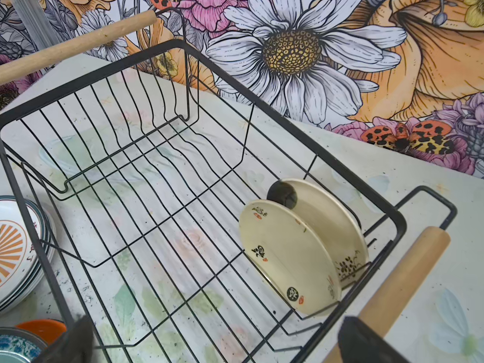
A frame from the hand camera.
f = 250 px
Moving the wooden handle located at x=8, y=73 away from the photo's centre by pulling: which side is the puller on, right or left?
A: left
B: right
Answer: A
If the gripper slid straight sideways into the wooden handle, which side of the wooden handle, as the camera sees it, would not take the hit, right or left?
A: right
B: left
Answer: B
